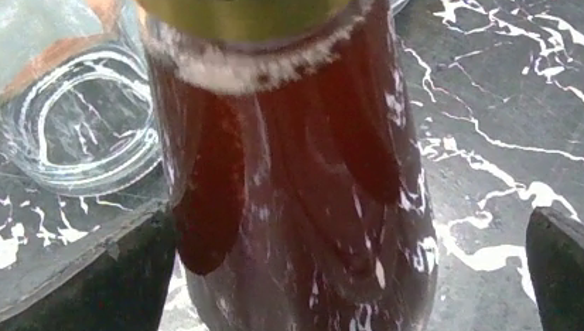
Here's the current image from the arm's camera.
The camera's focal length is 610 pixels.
From the viewpoint of this photo, pixel (546,67) is 36.2 centimeters away.
The distance between the lens and pixel (2,219) is 35.1 centimeters.
The camera is separated from pixel (27,161) by 31.8 centimeters.
As far as I can tell, pixel (579,129) is 34.1 centimeters from the camera.
In this image, the depth of pixel (444,227) is roughly 32.4 centimeters.
Between pixel (451,218) and pixel (207,178), the one lying at greater depth is pixel (451,218).
